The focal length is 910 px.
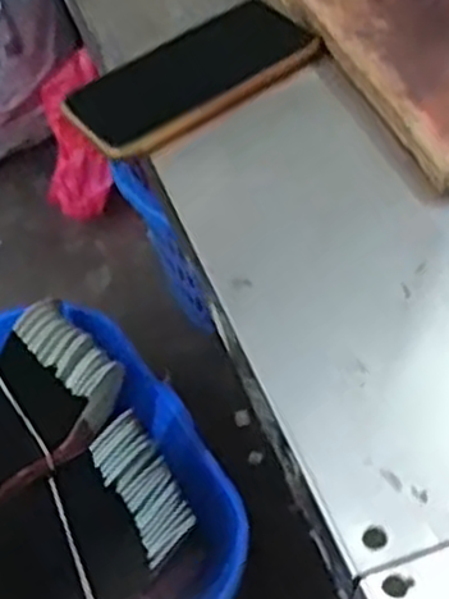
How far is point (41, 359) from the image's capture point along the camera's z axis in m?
1.071

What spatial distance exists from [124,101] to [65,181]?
3.108ft

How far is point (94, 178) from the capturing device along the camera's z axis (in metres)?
1.501

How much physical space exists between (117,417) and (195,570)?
18.7cm

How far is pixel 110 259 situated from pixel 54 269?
111 mm

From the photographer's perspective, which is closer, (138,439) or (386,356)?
(386,356)

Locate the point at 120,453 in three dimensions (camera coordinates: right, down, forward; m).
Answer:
(-0.110, 0.164, 0.963)

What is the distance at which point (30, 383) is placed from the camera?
105.8 centimetres

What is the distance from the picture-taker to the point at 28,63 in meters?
1.497

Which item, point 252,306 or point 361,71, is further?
point 361,71

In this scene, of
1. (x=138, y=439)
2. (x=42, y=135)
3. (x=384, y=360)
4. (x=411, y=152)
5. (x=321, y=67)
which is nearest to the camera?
(x=384, y=360)

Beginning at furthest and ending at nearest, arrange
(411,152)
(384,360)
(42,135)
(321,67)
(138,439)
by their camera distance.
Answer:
(42,135) > (138,439) > (321,67) > (411,152) > (384,360)

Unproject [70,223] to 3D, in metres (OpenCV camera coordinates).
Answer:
(-0.253, -0.125, 1.513)

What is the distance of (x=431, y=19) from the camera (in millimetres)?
584

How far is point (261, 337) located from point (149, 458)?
543 mm

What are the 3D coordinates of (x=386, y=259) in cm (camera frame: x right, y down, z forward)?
(8.6, -2.1, 48.1)

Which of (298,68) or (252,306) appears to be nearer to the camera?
(252,306)

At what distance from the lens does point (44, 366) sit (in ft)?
3.486

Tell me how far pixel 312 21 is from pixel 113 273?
0.984 meters

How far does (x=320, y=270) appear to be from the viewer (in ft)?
1.562

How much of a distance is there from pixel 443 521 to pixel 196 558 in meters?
0.650

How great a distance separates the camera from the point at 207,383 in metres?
1.268

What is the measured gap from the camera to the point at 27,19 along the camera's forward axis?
1.431 meters
